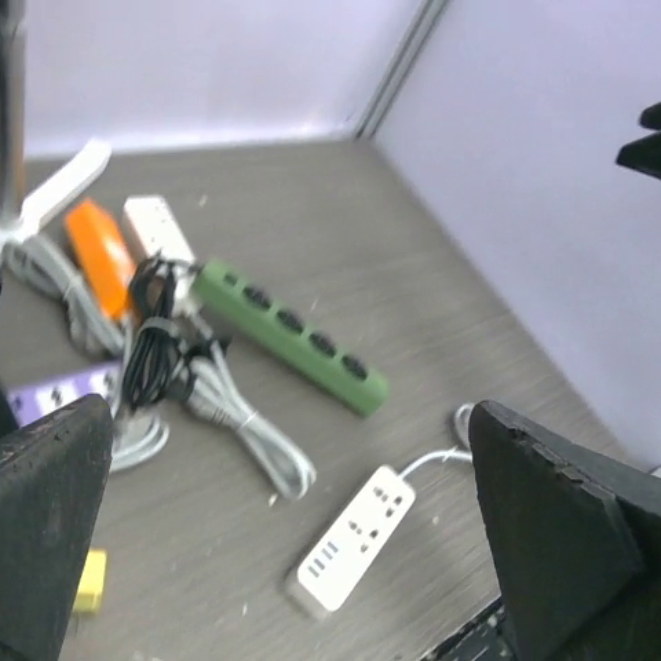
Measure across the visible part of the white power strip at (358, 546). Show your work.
True size ≈ 4.9 cm
Endpoints: (332, 525), (374, 559)
Apparent size = sqrt((374 - 332)^2 + (559 - 525)^2) = 54 px
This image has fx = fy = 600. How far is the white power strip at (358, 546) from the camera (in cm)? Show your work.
Distance = focal length * true size / apparent size = 600 * 4.9 / 54 = 54.4 cm
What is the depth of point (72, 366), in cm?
58.3
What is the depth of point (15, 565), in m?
0.097
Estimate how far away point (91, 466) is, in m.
0.132
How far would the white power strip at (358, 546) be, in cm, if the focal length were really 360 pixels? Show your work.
Distance = focal length * true size / apparent size = 360 * 4.9 / 54 = 32.7 cm
